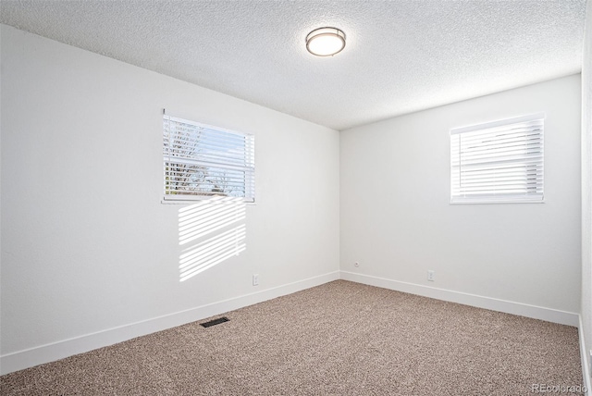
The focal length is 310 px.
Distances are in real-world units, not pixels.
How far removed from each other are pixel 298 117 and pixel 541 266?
3.39 meters

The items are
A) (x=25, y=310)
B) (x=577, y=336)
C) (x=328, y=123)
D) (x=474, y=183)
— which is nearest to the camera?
(x=25, y=310)

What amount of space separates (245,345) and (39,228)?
186 centimetres

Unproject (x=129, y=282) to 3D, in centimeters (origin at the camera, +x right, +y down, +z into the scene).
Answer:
(-152, 77, 278)

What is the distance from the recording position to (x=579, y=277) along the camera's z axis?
295cm

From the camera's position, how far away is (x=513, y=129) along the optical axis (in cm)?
341

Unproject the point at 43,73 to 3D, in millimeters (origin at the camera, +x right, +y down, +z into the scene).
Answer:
(-1958, -967, 2375)

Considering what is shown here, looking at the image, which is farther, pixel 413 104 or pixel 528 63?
pixel 413 104

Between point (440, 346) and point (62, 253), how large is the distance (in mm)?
3188

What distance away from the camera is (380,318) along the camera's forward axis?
3.24 metres

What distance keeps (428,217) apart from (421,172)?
2.03 feet

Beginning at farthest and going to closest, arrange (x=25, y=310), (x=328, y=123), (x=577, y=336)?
(x=328, y=123) > (x=577, y=336) > (x=25, y=310)

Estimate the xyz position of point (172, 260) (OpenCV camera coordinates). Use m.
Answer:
(-1.24, 0.63, 3.07)

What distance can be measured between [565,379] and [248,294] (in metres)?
2.92

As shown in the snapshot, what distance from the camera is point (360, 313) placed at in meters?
3.41

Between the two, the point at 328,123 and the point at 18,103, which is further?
the point at 328,123

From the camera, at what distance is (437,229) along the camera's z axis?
398cm

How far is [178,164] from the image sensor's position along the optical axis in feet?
10.4

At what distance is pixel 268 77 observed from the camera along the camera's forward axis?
3092mm

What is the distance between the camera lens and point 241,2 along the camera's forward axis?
1.97 m

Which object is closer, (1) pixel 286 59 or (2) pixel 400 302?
(1) pixel 286 59

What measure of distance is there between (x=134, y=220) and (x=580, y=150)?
4309mm

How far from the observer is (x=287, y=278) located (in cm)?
425
